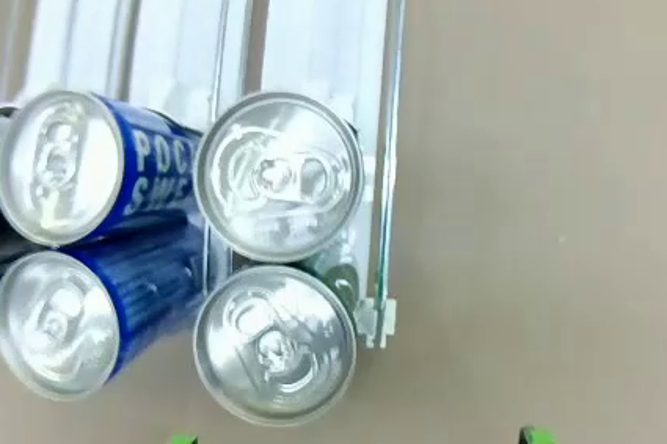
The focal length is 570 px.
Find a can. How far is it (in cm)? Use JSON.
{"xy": [277, 160], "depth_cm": 16.8}
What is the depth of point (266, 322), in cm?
17.3
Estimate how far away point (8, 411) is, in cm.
32.5
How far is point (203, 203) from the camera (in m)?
0.167
